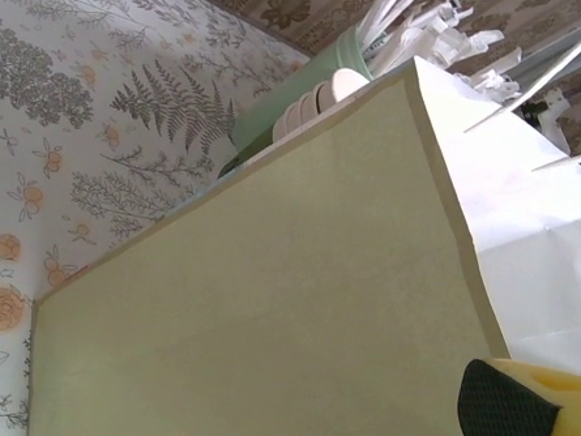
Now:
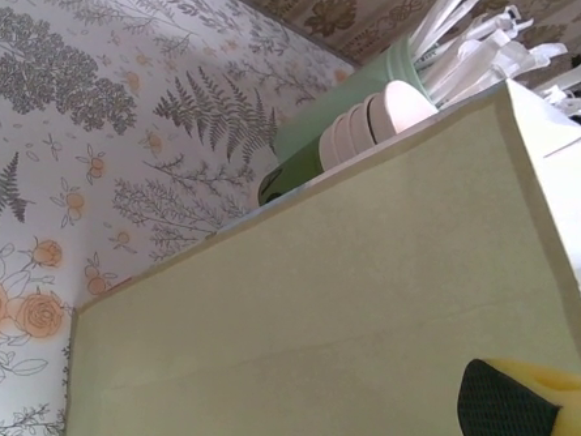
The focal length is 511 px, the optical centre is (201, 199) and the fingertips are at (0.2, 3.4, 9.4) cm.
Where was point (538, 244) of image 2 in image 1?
[440, 205]
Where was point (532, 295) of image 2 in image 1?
[436, 253]
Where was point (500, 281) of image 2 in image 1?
[410, 242]
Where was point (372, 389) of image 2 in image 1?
[304, 351]
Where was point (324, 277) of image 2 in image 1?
[261, 251]
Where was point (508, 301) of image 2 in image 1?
[417, 260]
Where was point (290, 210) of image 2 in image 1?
[229, 190]
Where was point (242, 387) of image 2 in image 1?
[190, 361]
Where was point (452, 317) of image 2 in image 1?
[371, 279]
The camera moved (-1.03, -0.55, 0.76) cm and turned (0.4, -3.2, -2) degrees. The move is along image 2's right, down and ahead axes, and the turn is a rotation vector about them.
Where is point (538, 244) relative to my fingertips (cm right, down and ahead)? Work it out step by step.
Same point in image 1: (440, 205)
Lens distortion: small
Corrected for the turn = (440, 205) rotated by (-0.4, 3.2, 2) degrees = (475, 218)
Shift in x = 475 − 538 = -63 px
Pixels from centre = 475 − 201 = 274 px
Depth = (focal length × move right − pixels from centre × move ahead) ÷ shift = (511 × (-1.03) − 274 × 0.76) ÷ (-63) = (-526.33 − 208.24) ÷ (-63) = -734.57 ÷ (-63) = 11.7 cm
Right of the camera = (x − centre x) × depth ÷ focal length = (538 − 201) × 11.7 ÷ 511 = 7.7 cm
Down from the camera = (y − centre y) × depth ÷ focal length = (244 − 199) × 11.7 ÷ 511 = 1.0 cm
From the fingertips = (right, down, depth) − fingertips = (7.7, 1.0, 11.7) − (0.2, 3.4, 9.4) = (7.5, -2.4, 2.3) cm
Is that point where the fingertips would close? no
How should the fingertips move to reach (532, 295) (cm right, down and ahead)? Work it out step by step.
Same point in image 1: (436, 253)
Lens distortion: small
Corrected for the turn = (436, 253) rotated by (-0.4, 3.2, 2) degrees = (470, 267)
Shift in x = 470 − 532 = -62 px
Pixels from centre = 470 − 201 = 269 px
Depth = (focal length × move right − pixels from centre × move ahead) ÷ shift = (511 × (-1.03) − 269 × 0.76) ÷ (-62) = (-526.33 − 204.44) ÷ (-62) = -730.77 ÷ (-62) = 11.8 cm
Right of the camera = (x − centre x) × depth ÷ focal length = (532 − 201) × 11.8 ÷ 511 = 7.6 cm
Down from the camera = (y − centre y) × depth ÷ focal length = (295 − 199) × 11.8 ÷ 511 = 2.2 cm
From the fingertips = (right, down, depth) − fingertips = (7.6, 2.2, 11.8) − (0.2, 3.4, 9.4) = (7.4, -1.2, 2.4) cm
Is that point where the fingertips would close? no
